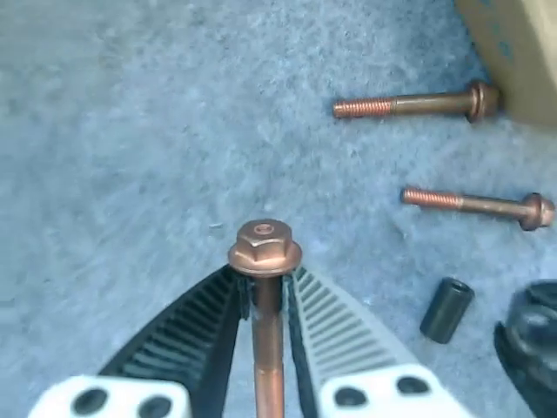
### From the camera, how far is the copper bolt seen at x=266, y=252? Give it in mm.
111 millimeters

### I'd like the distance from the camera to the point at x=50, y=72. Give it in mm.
197 millimeters

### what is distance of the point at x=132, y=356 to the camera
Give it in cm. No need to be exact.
8 centimeters

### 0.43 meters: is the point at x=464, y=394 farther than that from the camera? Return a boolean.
false

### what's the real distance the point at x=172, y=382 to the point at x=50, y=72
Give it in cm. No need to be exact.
18 centimeters

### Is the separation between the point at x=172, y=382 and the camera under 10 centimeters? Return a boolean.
true

